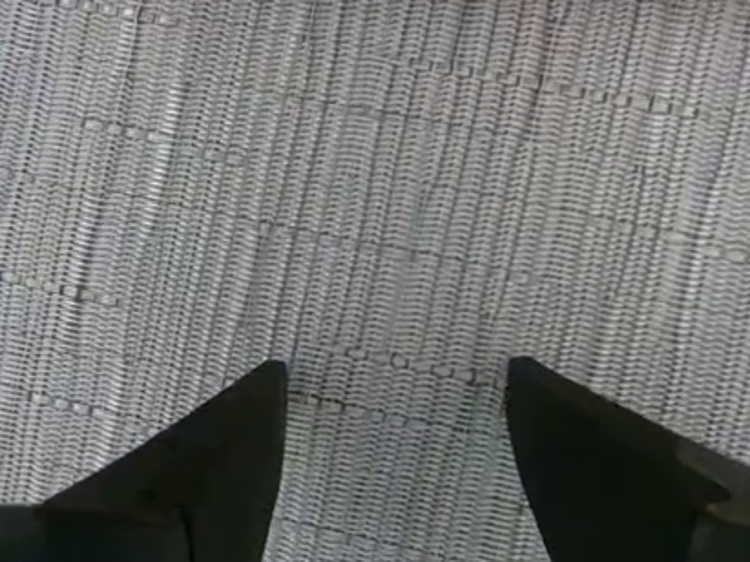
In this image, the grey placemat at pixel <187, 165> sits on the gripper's left.
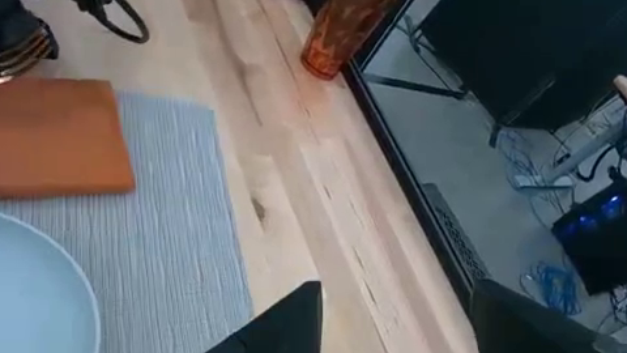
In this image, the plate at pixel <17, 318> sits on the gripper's left.
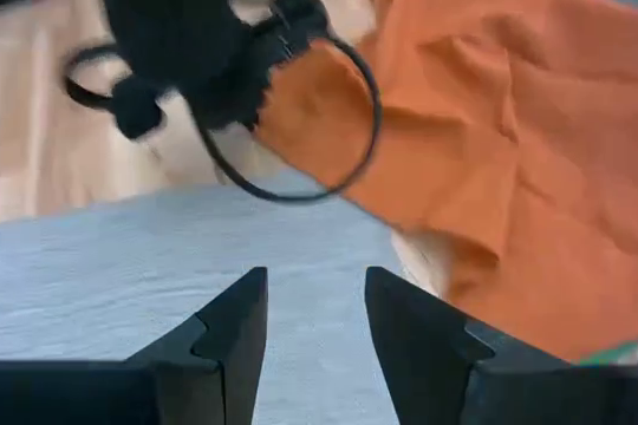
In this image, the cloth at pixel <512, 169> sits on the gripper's right.
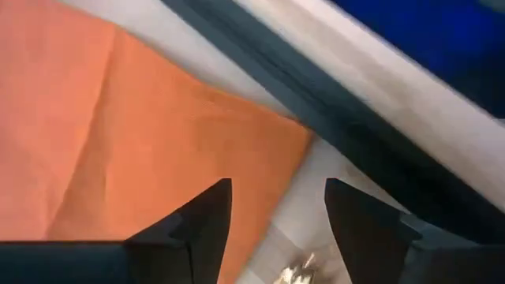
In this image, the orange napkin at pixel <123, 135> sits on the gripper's left.
